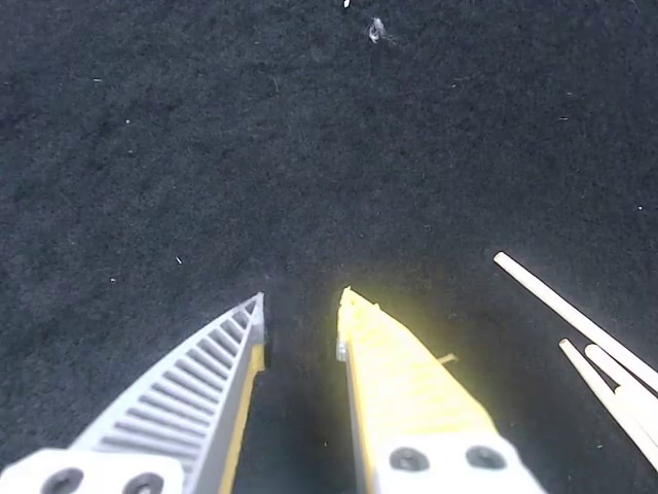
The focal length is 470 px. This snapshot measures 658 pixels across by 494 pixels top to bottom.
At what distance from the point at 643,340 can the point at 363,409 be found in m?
0.150

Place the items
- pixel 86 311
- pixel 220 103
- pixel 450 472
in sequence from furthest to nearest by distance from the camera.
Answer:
pixel 220 103
pixel 86 311
pixel 450 472

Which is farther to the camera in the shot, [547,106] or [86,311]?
[547,106]

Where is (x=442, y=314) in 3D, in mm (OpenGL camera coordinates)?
(46, -27, -173)

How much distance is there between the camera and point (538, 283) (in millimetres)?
181

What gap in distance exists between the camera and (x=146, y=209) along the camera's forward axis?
165mm

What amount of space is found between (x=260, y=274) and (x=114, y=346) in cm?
5.3

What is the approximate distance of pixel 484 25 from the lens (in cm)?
20.2

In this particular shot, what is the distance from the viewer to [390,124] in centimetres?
18.6

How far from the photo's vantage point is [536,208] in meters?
0.188

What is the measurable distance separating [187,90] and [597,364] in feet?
0.610

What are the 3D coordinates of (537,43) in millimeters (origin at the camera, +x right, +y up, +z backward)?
(96, 85, -204)

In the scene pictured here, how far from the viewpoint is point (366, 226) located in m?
0.176

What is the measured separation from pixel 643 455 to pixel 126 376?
0.189 metres

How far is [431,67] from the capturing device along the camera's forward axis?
19.3 cm

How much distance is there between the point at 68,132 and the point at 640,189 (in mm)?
226

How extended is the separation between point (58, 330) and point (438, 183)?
0.476 ft

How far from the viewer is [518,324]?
0.177 metres

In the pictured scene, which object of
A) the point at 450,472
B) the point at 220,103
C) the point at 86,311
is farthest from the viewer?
the point at 220,103

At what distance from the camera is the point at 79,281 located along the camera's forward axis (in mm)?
157

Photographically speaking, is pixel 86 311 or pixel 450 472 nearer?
pixel 450 472

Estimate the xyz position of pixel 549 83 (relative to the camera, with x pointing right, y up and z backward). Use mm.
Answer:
(99, 67, -201)
